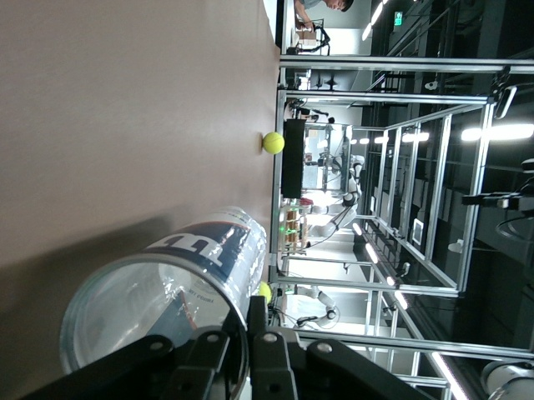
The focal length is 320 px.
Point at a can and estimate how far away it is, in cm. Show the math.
Position in the image: (198, 274)
Endpoints: (80, 287), (252, 293)
Apparent size = sqrt((252 - 80)**2 + (293 - 287)**2) = 172 px
Actual size ~ 7.7 cm
Depth = focal length * actual size / apparent size = 320 * 7.7 / 172 = 14.3 cm
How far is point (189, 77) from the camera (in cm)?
33.9
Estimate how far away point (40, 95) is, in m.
0.148
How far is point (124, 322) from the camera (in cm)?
17.6
